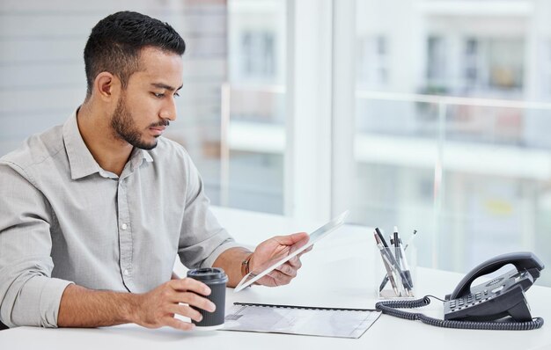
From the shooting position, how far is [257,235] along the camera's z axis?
282cm

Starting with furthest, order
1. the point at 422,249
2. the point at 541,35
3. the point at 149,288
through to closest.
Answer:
the point at 541,35
the point at 422,249
the point at 149,288

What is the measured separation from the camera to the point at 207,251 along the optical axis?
2.37 metres

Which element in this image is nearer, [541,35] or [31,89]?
[31,89]

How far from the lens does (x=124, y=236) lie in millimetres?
2162

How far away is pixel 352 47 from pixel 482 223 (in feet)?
22.2

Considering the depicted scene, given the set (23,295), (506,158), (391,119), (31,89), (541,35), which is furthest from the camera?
(541,35)

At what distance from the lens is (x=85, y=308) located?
6.00 feet

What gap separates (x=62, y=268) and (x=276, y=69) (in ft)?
52.8

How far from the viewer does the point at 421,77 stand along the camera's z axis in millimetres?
18141

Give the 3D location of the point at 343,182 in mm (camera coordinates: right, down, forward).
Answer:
(309, 34, 4395)

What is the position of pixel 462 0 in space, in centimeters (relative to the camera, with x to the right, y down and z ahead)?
(343, -320, 1775)

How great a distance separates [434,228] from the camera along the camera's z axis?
4.38 m

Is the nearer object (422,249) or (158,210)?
(158,210)

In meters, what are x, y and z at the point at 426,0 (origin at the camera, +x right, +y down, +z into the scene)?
(2.79, -3.23, 17.91)

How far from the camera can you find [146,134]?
210 cm

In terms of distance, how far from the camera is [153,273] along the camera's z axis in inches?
87.8

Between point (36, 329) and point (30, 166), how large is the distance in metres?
0.36

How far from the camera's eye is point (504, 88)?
59.3 feet

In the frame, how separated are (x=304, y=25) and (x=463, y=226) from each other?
2.65 meters

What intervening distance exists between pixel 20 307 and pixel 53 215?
26 centimetres

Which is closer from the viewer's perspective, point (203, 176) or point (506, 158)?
point (203, 176)

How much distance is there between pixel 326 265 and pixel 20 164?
821mm
